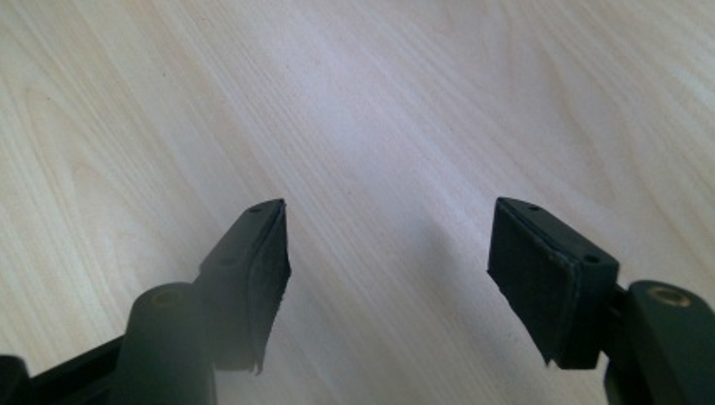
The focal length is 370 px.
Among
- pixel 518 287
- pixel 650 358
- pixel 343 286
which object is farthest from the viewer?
pixel 343 286

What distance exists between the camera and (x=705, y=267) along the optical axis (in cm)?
13.9

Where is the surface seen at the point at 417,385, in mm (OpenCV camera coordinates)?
(23, 71, 140)

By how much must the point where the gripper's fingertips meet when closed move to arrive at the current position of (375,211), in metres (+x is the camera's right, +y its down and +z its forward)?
(-0.001, -0.003, 0.036)

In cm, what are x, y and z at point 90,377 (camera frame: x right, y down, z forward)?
(-4.4, 2.9, 6.0)

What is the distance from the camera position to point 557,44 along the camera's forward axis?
153 mm

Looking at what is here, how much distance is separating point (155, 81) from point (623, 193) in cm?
20.1

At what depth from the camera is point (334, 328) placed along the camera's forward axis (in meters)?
0.145

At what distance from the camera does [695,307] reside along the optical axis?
6.1 centimetres

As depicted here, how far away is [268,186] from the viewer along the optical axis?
15.2 cm

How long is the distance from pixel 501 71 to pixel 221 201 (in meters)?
0.129

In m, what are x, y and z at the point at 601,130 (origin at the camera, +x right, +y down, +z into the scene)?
(0.099, -0.029, 0.148)

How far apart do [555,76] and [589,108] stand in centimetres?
1.9

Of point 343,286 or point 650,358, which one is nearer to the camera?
point 650,358

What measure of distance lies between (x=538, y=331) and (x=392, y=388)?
8.0 cm

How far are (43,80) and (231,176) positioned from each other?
0.100 m

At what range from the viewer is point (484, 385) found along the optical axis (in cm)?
13.9

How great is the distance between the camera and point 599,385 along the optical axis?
134mm

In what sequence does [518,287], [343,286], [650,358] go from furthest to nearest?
[343,286], [518,287], [650,358]

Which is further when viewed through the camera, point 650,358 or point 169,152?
point 169,152

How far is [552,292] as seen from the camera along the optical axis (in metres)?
0.074

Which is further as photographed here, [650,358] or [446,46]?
[446,46]

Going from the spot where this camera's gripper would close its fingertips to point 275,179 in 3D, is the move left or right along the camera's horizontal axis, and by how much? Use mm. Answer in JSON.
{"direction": "left", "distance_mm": 43}

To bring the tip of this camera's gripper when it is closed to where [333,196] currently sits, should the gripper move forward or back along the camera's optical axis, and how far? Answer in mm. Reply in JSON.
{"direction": "forward", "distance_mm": 38}

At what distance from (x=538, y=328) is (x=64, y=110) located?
0.657 feet

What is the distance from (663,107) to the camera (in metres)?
0.148

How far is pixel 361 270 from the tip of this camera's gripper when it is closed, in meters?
0.040
